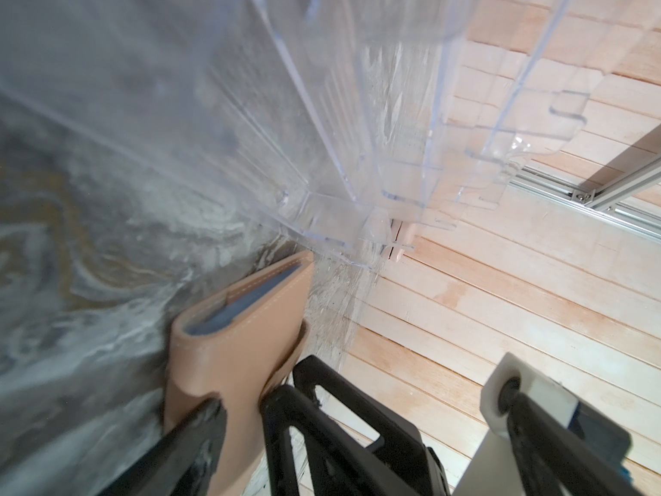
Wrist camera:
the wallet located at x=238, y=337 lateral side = left
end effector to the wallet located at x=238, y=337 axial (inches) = 0.5
